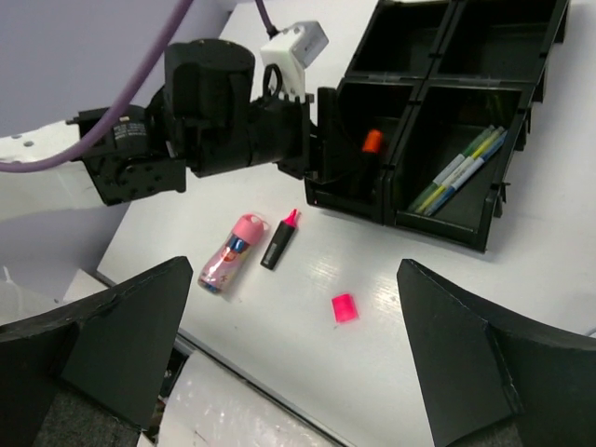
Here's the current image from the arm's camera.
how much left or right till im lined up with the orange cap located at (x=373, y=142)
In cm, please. 9.6 centimeters right
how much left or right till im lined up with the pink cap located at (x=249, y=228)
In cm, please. 8.2 centimeters left
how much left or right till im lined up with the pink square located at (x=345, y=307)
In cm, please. 5.4 centimeters right
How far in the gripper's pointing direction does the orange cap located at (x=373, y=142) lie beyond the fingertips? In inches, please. 12.7 inches
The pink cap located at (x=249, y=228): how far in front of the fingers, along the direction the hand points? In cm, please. 26.5 centimeters
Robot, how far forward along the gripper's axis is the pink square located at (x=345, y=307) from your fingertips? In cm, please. 13.2 centimeters
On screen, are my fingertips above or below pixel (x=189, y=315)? above
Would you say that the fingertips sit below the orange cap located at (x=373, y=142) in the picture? yes
